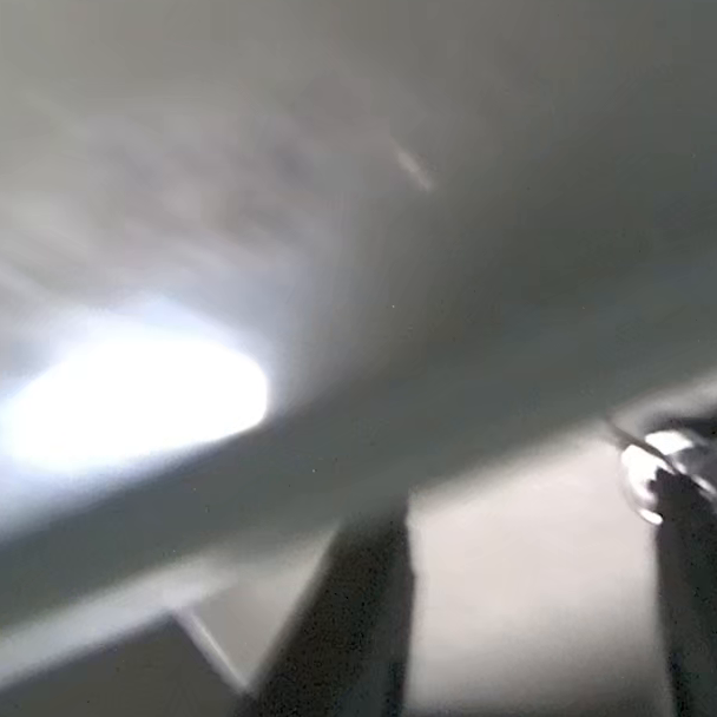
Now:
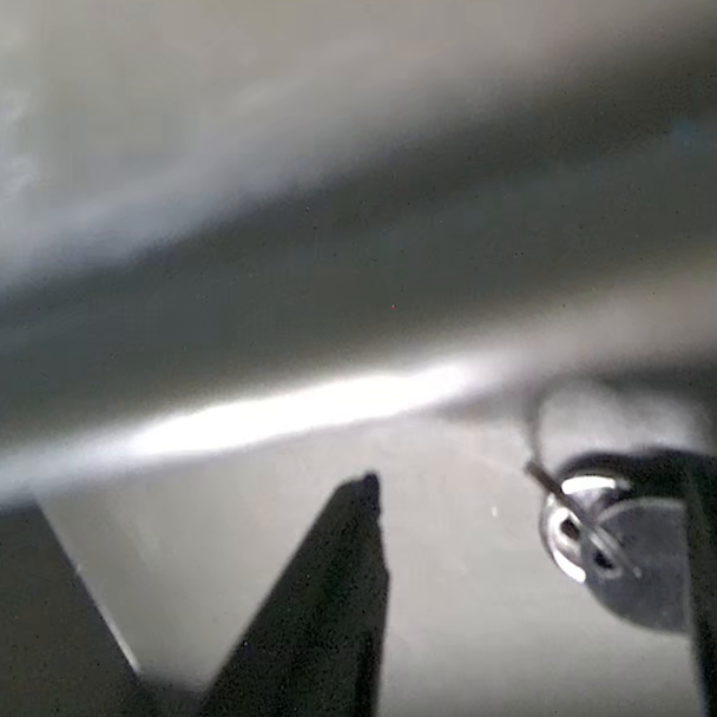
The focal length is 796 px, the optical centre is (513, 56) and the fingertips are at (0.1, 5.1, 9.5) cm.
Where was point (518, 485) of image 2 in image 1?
[604, 457]
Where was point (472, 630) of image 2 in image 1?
[571, 591]
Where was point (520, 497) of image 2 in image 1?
[606, 467]
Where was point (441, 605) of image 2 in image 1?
[543, 577]
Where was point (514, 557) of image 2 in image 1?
[604, 520]
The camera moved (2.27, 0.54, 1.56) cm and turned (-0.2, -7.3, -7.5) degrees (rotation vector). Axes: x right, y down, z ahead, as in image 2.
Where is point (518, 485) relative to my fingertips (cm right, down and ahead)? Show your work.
In image 1: (604, 457)
Lens distortion: small
With the camera's turn undone = (604, 457) rotated by (0.2, 7.3, 7.5) degrees = (654, 476)
Disparity in x = 654 - 518 = 136 px
Pixels from centre = 654 - 513 = 141 px
Depth = (focal length · move right - pixels from centre · move ahead) / disparity = (796 · 2.27 - 141 · 1.56) / 136 = (1806.92 - 219.96) / 136 = 1586.96 / 136 = 11.7 cm
Right of the camera ≈ 0.1 cm
Down from the camera ≈ 5.9 cm
Offset = (right, down, depth) - fingertips = (0.1, 5.9, 11.7) - (0.1, 5.1, 9.5) = (0.0, 0.8, 2.2) cm
Between the fingers? no
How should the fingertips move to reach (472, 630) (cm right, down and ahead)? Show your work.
In image 1: (571, 591)
Lens distortion: small
With the camera's turn undone = (571, 591) rotated by (0.2, 7.3, 7.5) degrees = (602, 603)
Disparity in x = 602 - 472 = 130 px
Pixels from centre = 602 - 513 = 89 px
Depth = (focal length · move right - pixels from centre · move ahead) / disparity = (796 · 2.27 - 89 · 1.56) / 130 = (1806.92 - 138.84) / 130 = 1668.08 / 130 = 12.8 cm
Right of the camera ≈ -0.7 cm
Down from the camera ≈ 8.6 cm
Offset = (right, down, depth) - fingertips = (-0.7, 8.6, 12.8) - (0.1, 5.1, 9.5) = (-0.8, 3.5, 3.3) cm
Between the fingers? no
